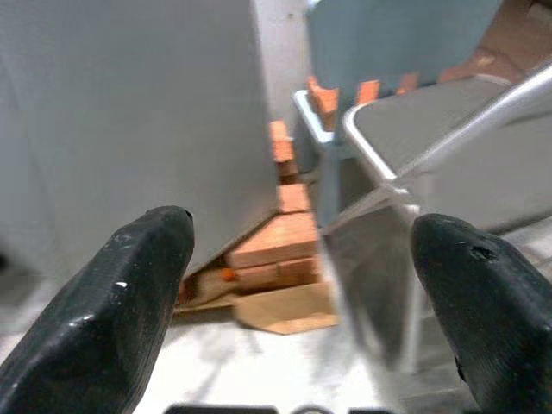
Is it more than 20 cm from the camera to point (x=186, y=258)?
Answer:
No
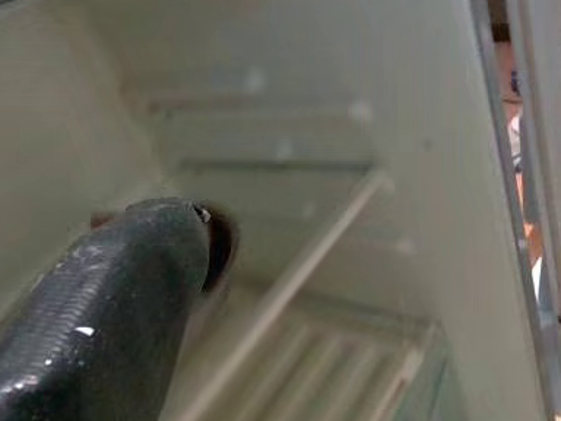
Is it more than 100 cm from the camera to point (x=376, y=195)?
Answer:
No
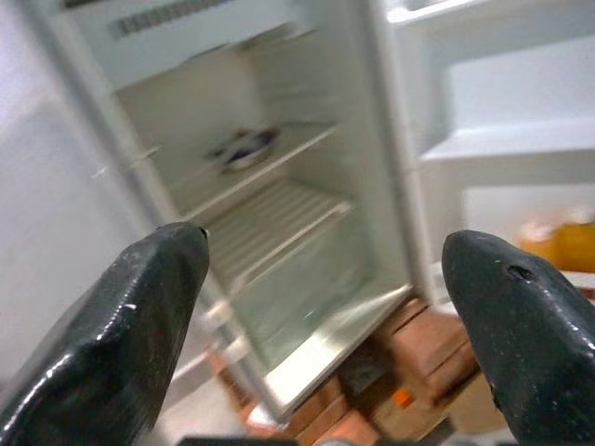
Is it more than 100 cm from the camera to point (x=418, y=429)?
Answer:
No
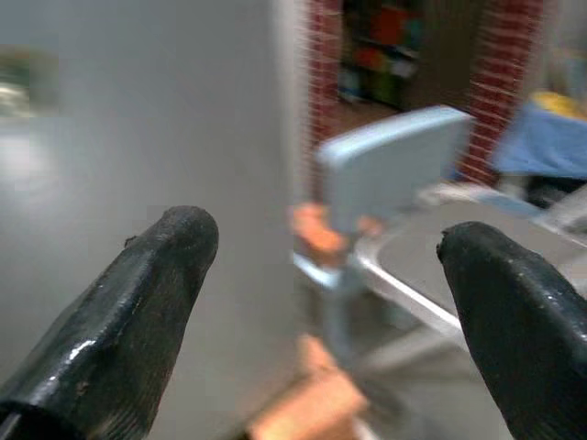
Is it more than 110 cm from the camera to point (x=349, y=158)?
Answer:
No
